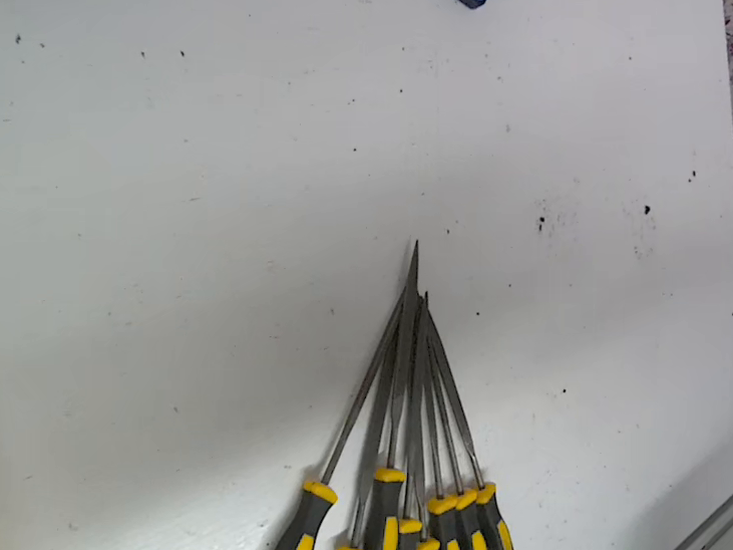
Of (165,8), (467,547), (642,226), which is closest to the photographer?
(165,8)

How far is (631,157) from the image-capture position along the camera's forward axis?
0.498 meters

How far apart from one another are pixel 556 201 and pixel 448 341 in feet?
0.418

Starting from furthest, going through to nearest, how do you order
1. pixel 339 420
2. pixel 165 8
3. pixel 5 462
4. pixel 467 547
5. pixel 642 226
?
pixel 642 226 → pixel 467 547 → pixel 339 420 → pixel 165 8 → pixel 5 462

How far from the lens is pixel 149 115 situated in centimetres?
29.3

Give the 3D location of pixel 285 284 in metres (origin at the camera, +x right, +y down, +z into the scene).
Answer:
(-0.038, 0.005, 0.330)

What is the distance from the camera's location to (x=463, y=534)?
0.388m

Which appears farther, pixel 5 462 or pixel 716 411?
pixel 716 411

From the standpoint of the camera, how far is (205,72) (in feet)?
1.005

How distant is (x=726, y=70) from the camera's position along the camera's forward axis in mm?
581

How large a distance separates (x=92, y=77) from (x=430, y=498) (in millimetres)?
261

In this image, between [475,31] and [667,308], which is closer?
[475,31]

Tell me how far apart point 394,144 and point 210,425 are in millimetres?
166

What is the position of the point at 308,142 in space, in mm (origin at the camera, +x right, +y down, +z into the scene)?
(-27, -61, 337)

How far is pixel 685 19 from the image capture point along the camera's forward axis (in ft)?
1.776

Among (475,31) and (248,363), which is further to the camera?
(475,31)

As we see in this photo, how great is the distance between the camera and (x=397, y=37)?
368mm

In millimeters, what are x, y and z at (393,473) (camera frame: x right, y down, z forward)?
(16, 98, 356)

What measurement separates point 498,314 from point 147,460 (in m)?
0.220

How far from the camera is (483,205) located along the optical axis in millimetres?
408

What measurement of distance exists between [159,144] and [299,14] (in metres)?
0.094

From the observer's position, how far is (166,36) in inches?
11.69

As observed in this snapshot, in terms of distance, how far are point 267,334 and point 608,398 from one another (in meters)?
0.283
